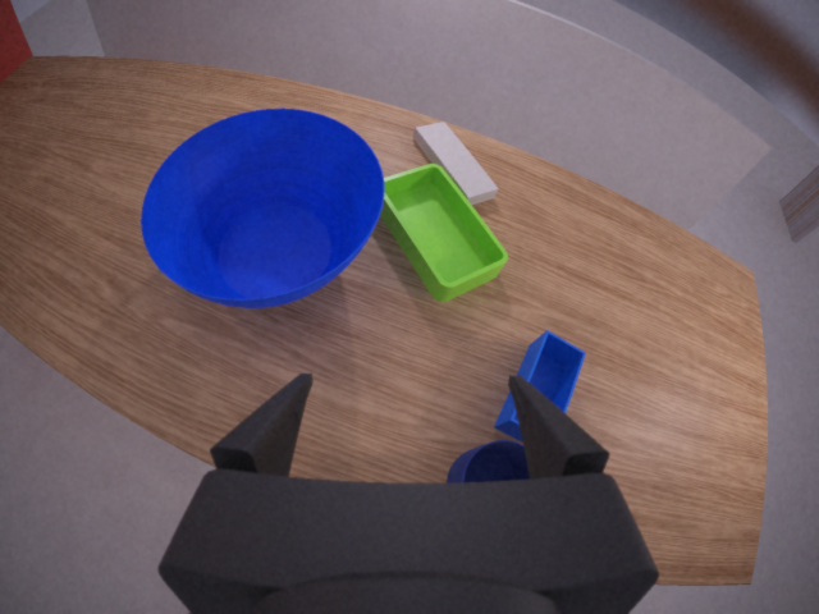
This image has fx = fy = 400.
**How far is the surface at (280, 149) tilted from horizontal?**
65°

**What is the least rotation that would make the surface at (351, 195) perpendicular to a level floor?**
27°

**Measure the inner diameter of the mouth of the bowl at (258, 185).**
24.8 centimeters

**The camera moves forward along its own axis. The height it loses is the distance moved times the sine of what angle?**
64°

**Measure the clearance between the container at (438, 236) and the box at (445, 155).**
1.5 centimeters

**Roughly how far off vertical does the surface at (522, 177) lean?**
90°

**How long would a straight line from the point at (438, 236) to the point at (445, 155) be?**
13.6 centimeters

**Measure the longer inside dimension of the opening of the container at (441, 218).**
16.0 centimeters

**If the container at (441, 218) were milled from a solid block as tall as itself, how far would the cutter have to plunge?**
3.2 centimeters

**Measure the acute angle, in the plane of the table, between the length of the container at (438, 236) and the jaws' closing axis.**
59°

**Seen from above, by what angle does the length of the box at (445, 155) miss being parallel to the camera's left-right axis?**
62°

